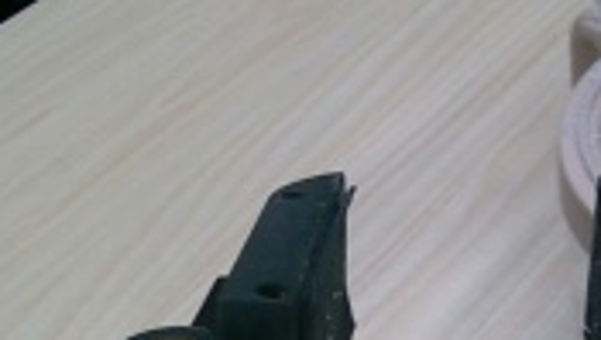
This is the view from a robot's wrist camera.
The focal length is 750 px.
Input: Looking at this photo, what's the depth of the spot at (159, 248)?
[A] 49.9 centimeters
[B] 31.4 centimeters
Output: [B] 31.4 centimeters
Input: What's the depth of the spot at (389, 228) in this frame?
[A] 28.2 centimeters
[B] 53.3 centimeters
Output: [A] 28.2 centimeters
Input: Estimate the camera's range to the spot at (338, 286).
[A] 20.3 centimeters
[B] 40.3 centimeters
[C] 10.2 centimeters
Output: [C] 10.2 centimeters
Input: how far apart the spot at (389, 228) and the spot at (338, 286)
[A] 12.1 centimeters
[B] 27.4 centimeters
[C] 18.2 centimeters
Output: [C] 18.2 centimeters
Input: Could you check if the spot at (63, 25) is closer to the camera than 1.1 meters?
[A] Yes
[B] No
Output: [A] Yes
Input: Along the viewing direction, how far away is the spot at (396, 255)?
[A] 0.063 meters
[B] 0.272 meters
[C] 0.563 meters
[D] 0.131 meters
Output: [B] 0.272 meters
